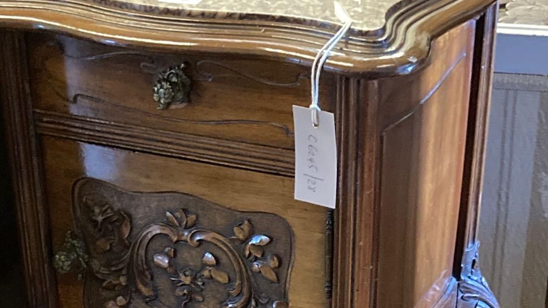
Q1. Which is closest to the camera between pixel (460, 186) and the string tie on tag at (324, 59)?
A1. The string tie on tag at (324, 59)

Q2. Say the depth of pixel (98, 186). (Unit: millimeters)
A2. 1550 mm

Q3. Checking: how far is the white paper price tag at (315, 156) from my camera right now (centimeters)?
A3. 141.2 cm

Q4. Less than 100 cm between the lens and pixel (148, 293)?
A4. No

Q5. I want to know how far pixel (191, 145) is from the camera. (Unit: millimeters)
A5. 1476 mm

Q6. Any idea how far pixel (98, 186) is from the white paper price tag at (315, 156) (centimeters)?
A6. 23.5 cm

